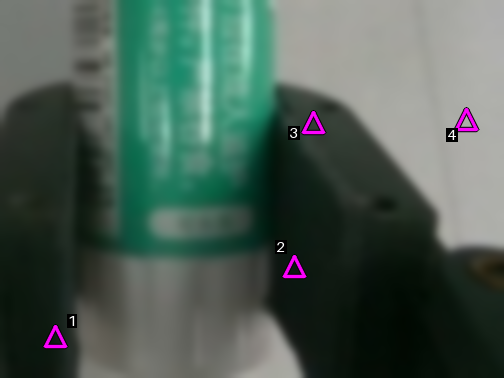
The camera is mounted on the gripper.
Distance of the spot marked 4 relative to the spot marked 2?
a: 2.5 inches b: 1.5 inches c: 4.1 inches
c
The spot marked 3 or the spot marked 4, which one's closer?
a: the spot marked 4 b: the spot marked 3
b
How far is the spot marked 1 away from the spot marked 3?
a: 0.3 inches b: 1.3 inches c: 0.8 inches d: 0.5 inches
b
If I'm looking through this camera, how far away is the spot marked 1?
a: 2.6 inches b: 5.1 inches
a
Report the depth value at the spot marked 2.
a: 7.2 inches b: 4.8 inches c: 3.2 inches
c
